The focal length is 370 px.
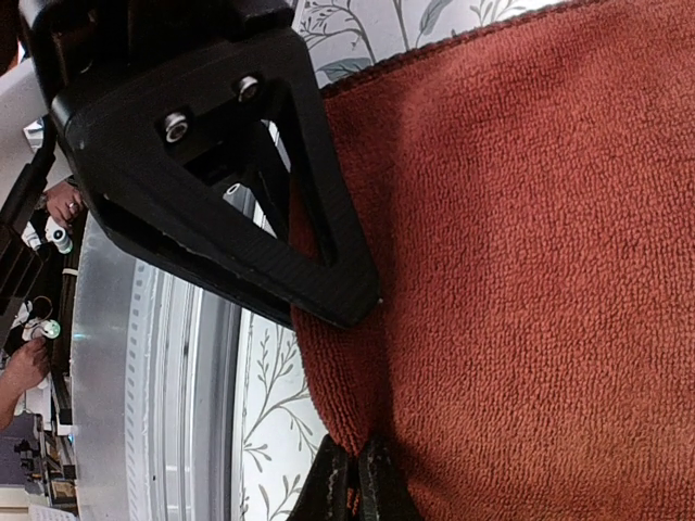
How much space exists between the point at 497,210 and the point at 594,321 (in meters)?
0.03

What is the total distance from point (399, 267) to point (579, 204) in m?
0.05

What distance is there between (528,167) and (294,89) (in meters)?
0.06

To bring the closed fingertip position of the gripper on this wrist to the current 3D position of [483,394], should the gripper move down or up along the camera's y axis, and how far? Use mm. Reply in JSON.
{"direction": "up", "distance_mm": 22}

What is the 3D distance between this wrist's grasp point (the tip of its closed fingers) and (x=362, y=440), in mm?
12

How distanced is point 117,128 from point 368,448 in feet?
0.29

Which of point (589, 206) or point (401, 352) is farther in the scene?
point (401, 352)

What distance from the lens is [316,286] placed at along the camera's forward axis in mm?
88

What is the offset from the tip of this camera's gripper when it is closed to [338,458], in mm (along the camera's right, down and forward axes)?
(-4, -4, -14)

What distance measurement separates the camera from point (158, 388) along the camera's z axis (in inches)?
8.01

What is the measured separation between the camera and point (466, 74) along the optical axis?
0.289 feet

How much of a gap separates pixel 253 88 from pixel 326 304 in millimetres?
56

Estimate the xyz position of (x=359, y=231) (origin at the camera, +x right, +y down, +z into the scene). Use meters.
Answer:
(0.003, -0.007, 0.096)

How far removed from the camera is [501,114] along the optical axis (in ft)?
0.27

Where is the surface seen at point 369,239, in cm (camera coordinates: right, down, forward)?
(0.6, -0.5, 10.2)

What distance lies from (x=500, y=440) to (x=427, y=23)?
0.432 ft

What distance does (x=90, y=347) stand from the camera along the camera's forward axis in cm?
37.0

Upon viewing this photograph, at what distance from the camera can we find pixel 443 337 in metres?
0.08

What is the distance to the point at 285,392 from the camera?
12.8cm

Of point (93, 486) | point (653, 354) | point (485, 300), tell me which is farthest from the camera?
point (93, 486)

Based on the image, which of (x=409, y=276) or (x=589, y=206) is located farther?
(x=409, y=276)

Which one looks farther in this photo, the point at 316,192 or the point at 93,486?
the point at 93,486

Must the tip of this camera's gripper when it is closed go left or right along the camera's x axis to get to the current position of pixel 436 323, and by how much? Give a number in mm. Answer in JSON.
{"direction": "right", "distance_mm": 19}

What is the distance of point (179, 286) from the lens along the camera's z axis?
20.1cm

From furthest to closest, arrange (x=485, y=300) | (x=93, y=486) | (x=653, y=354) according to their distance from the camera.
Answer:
(x=93, y=486) → (x=485, y=300) → (x=653, y=354)

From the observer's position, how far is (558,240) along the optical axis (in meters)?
0.07

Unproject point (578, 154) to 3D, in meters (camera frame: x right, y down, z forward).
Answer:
(0.050, -0.022, 0.068)
